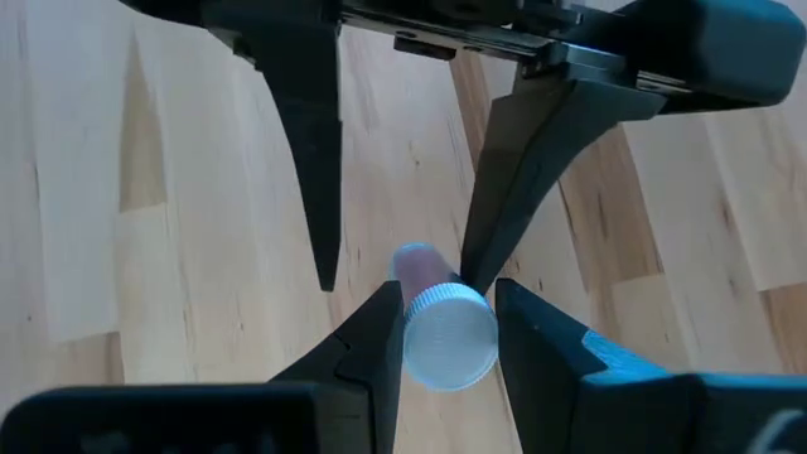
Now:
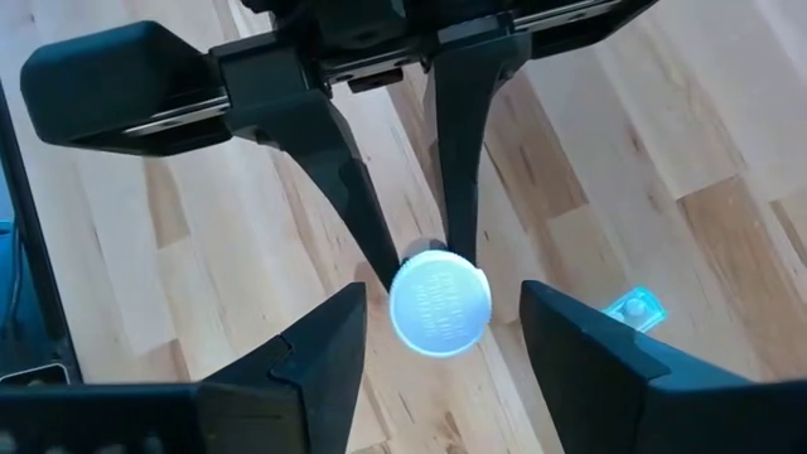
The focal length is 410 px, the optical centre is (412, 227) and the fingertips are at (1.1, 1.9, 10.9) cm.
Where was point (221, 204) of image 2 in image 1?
[216, 174]
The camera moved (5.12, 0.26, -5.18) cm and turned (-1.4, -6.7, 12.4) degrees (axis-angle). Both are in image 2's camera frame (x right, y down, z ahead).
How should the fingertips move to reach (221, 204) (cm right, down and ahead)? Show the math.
In image 1: (216, 174)
Lens distortion: small
Corrected for the turn = (216, 174) rotated by (1.4, 6.7, -12.4) degrees = (264, 203)
Parallax in x = 264 − 221 = 43 px
Pixels from centre = 264 − 412 = -148 px
Depth = (focal length × move right − pixels from centre × move ahead) / parallax = (410 × 5.12 − (-148) × (-5.18)) / 43 = (2099.2 − 766.64) / 43 = 1332.56 / 43 = 31.0 cm
Right of the camera = (x − centre x) × depth / focal length = (221 − 412) × 31.0 / 410 = -14.4 cm
Down from the camera = (y − centre y) × depth / focal length = (204 − 227) × 31.0 / 410 = -1.7 cm
From the fingertips = (right, down, depth) − fingertips = (-14.4, -1.7, 31.0) − (1.1, 1.9, 10.9) = (-15.5, -3.6, 20.1) cm
Would the fingertips close on that exact spot? no
